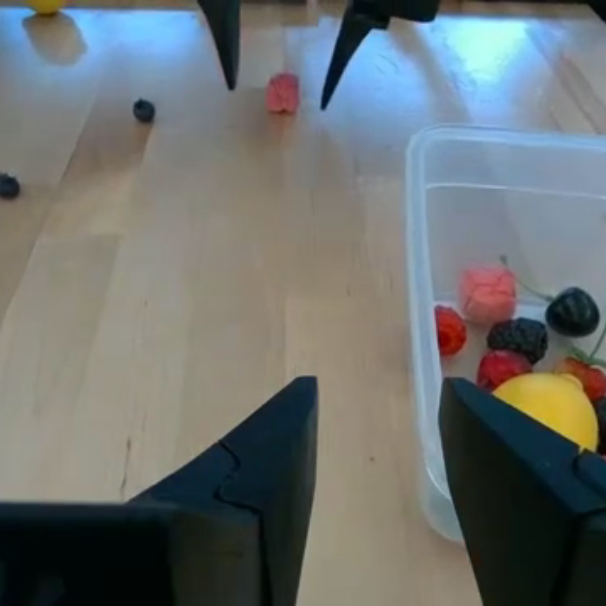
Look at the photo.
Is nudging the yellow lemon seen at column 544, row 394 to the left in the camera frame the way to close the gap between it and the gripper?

Yes

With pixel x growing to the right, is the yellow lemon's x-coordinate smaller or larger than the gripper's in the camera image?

Larger

